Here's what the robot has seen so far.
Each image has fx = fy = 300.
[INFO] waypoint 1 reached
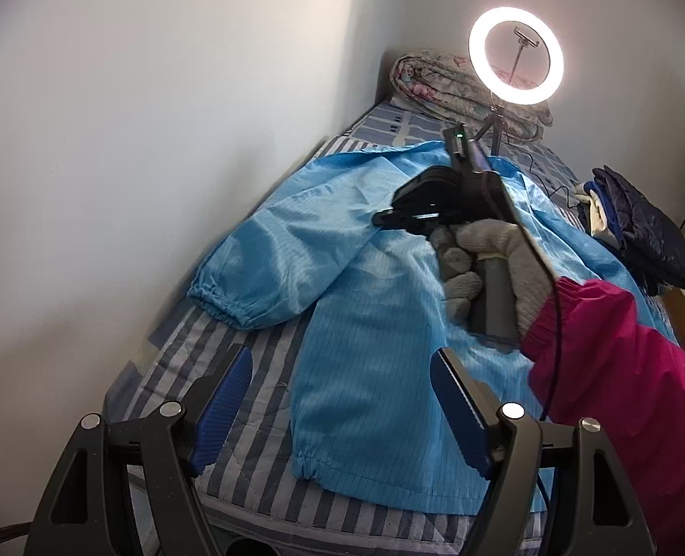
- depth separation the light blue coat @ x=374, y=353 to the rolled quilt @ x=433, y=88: 80.9 cm
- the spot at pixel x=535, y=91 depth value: 53.0 cm
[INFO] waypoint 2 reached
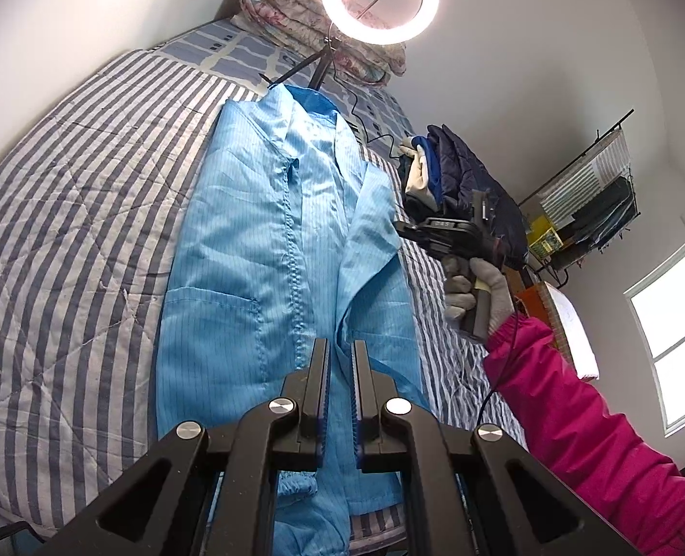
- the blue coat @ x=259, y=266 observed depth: 30.4 cm
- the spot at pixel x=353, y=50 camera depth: 93.1 cm
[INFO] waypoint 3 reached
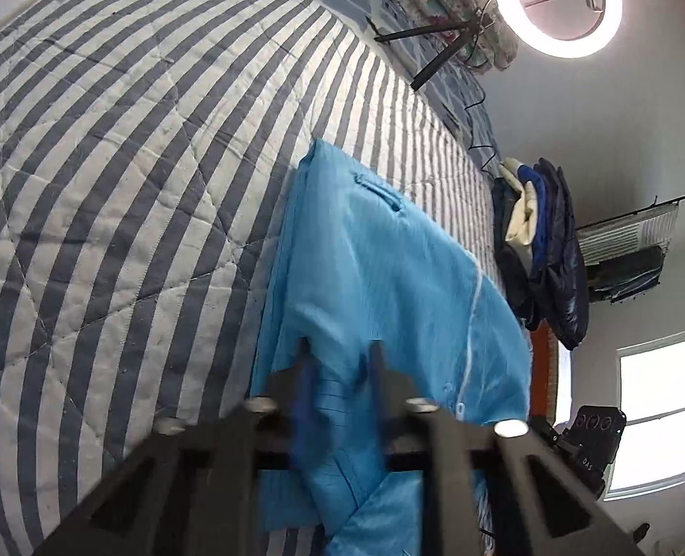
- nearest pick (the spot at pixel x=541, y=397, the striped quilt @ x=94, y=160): the striped quilt @ x=94, y=160
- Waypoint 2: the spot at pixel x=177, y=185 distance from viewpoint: 29.6 cm
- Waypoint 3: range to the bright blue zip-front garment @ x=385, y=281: 18.2 cm
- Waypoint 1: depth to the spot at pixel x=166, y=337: 26.9 cm
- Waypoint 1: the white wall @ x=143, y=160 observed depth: 20.6 cm
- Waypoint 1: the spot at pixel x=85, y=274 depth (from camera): 17.6 cm
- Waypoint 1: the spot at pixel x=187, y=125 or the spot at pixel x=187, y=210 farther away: the spot at pixel x=187, y=210
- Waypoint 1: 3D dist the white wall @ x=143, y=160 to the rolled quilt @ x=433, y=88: 128.8 cm
